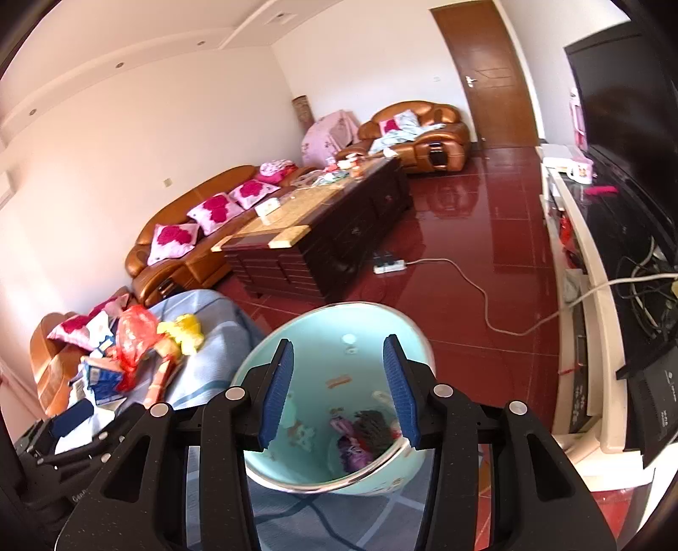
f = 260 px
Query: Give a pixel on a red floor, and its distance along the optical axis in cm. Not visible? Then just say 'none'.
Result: column 466, row 237, 138 cm
